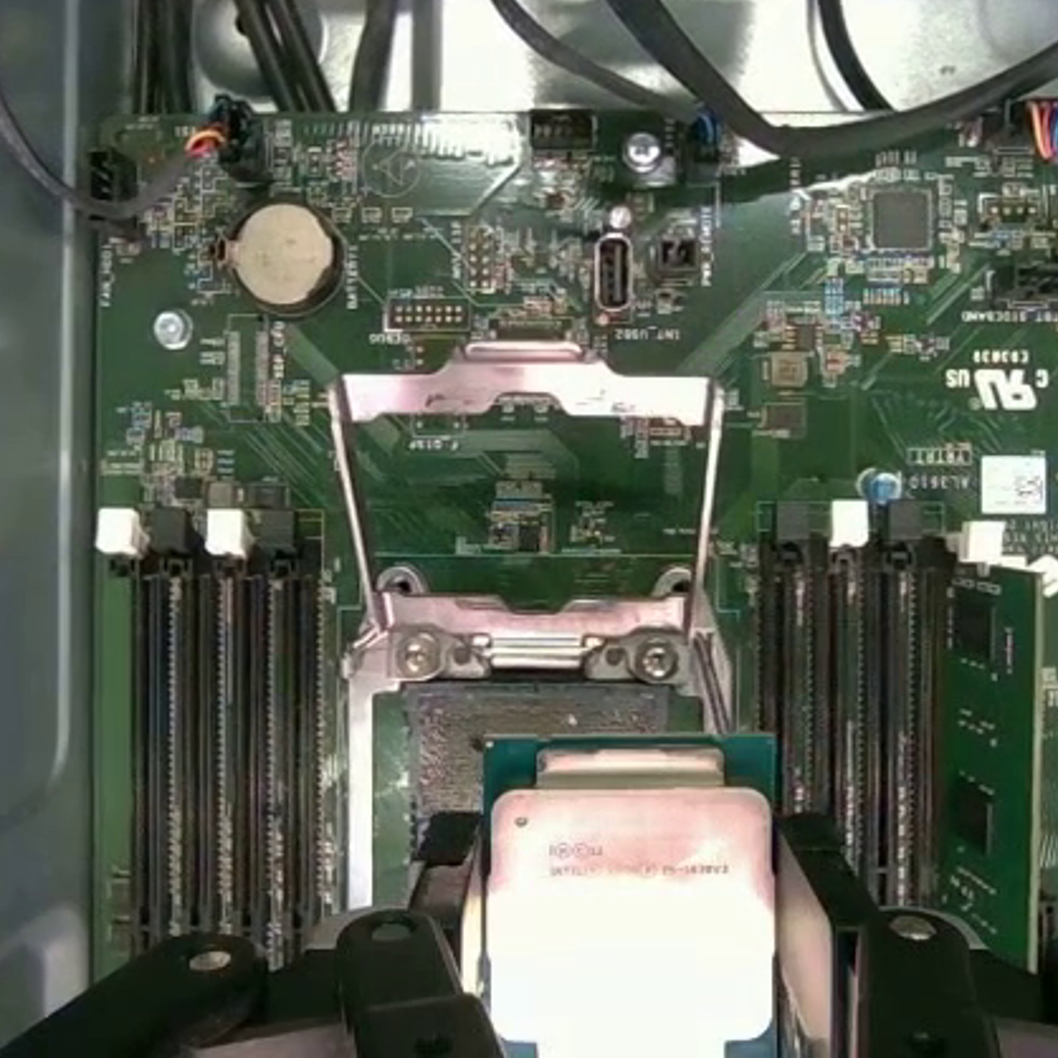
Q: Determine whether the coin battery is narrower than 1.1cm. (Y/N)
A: N
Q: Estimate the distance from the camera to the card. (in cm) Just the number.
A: 17.9
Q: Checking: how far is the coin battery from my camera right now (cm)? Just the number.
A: 19.7
